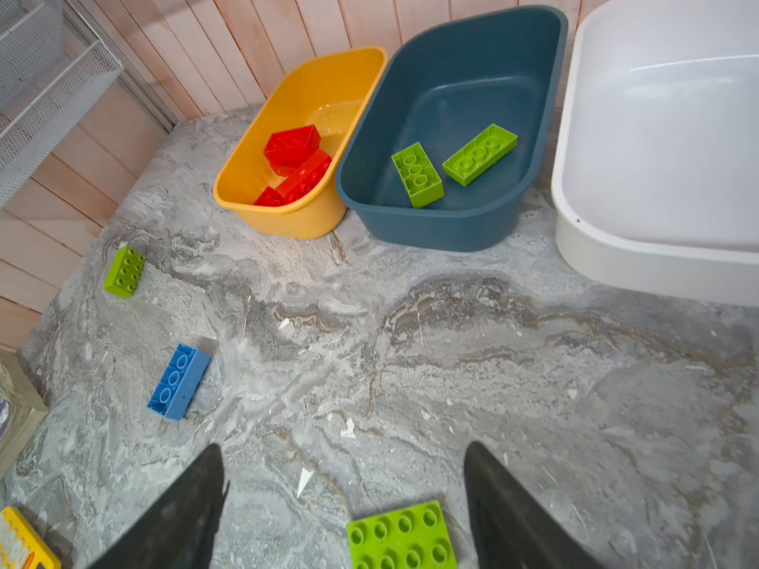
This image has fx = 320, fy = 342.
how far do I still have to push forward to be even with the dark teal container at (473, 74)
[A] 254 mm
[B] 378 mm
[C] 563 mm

[B]

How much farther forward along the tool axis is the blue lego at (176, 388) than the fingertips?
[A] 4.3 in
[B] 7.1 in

[B]

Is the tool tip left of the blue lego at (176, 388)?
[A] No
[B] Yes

[A]

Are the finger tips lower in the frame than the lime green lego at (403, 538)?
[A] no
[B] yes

[A]

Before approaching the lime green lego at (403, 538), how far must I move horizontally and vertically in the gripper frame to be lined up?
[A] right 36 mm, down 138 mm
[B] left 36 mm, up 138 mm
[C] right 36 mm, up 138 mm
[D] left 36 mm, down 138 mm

[A]

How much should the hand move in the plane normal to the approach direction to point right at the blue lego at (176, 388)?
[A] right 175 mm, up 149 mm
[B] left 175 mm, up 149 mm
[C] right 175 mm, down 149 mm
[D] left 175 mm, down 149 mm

[D]

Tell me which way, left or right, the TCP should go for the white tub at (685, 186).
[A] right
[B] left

[A]

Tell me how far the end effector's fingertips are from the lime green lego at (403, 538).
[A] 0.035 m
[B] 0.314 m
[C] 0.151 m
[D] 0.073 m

[C]

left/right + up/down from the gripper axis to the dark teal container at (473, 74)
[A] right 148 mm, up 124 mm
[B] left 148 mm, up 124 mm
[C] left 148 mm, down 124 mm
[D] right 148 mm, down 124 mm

[A]

